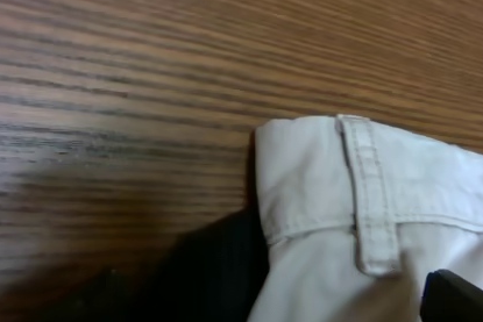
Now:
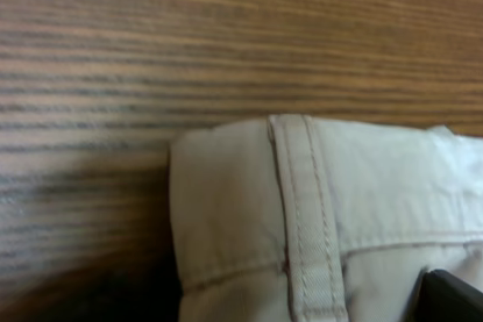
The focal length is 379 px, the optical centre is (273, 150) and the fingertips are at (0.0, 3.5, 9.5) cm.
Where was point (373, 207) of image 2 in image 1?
[415, 192]
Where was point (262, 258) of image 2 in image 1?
[335, 220]
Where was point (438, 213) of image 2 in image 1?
[460, 205]
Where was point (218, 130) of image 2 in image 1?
[298, 120]
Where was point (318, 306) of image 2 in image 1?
[380, 258]
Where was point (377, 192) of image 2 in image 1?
[418, 182]
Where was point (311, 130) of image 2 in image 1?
[371, 128]
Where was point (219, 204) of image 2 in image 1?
[302, 176]
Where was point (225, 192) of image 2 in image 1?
[306, 167]
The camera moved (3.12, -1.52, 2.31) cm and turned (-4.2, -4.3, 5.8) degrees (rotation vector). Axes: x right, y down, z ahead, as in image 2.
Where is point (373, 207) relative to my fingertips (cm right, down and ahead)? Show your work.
In image 1: (415, 192)
Lens distortion: small
With the camera's turn undone = (415, 192) rotated by (4.2, 4.3, -5.8) degrees = (450, 149)
Disparity in x = 450 - 373 = 77 px
Pixels from centre = 450 - 273 = 177 px
Depth = (focal length * move right - pixels from centre * move ahead) / disparity = (379 * 3.12 - 177 * 2.31) / 77 = (1182.48 - 408.87) / 77 = 773.61 / 77 = 10.0 cm
Right of the camera = (x - centre x) * depth / focal length = (373 - 273) * 10.0 / 379 = 2.6 cm
Down from the camera = (y - centre y) * depth / focal length = (207 - 150) * 10.0 / 379 = 1.5 cm
From the fingertips = (right, down, depth) - fingertips = (2.6, 1.5, 10.0) - (0.0, 3.5, 9.5) = (2.6, -2.0, 0.5) cm
Between the fingers? maybe
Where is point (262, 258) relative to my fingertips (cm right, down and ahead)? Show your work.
In image 1: (335, 220)
Lens distortion: small
With the camera's turn undone = (335, 220) rotated by (4.2, 4.3, -5.8) degrees = (369, 184)
Disparity in x = 369 - 262 = 107 px
Pixels from centre = 369 - 273 = 96 px
Depth = (focal length * move right - pixels from centre * move ahead) / disparity = (379 * 3.12 - 96 * 2.31) / 107 = (1182.48 - 221.76) / 107 = 960.72 / 107 = 9.0 cm
Right of the camera = (x - centre x) * depth / focal length = (262 - 273) * 9.0 / 379 = -0.3 cm
Down from the camera = (y - centre y) * depth / focal length = (258 - 150) * 9.0 / 379 = 2.6 cm
From the fingertips = (right, down, depth) - fingertips = (-0.3, 2.6, 9.0) - (0.0, 3.5, 9.5) = (-0.3, -0.9, -0.5) cm
Between the fingers? maybe
